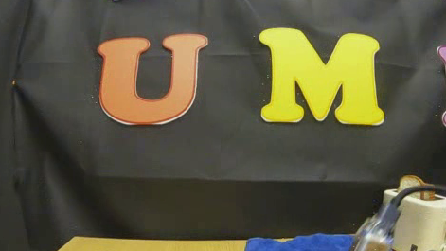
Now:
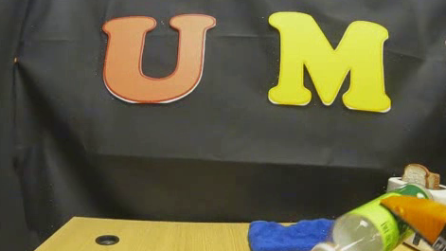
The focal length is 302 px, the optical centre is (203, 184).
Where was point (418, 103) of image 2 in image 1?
[411, 114]
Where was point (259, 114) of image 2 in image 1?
[253, 132]
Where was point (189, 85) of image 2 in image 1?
[184, 106]
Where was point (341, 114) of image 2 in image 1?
[334, 128]
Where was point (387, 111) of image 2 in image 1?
[381, 123]
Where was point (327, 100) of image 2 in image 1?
[319, 116]
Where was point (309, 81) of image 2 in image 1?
[301, 98]
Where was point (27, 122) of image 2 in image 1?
[27, 144]
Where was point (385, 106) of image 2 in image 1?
[378, 119]
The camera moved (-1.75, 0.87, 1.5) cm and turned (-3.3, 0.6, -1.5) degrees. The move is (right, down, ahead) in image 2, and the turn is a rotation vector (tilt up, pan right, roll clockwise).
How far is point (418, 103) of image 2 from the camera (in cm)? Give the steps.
Match in image 1: (411, 114)
Lens distortion: too large to triangulate
Estimated depth ≈ 66.2 cm
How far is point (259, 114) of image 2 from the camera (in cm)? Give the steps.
Match in image 1: (253, 132)
Lens distortion: too large to triangulate
Estimated depth ≈ 72.8 cm
